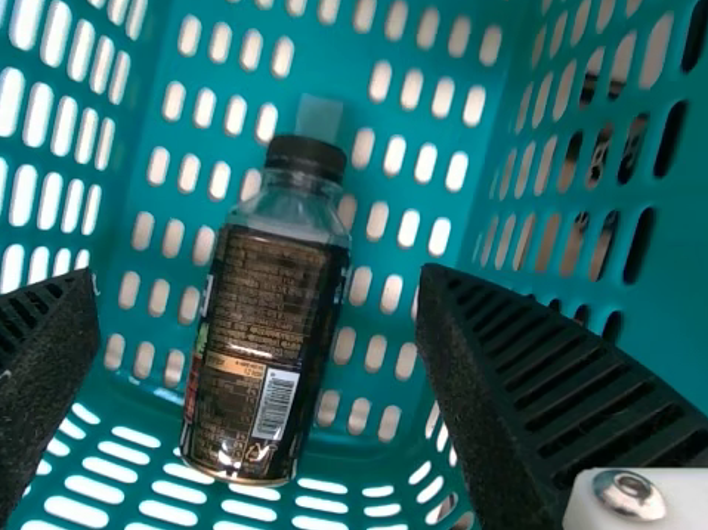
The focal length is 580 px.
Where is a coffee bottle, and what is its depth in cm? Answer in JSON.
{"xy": [265, 340], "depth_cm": 25.0}
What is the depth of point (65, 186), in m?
0.261
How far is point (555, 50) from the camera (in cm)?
25.5
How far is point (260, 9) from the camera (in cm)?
29.9
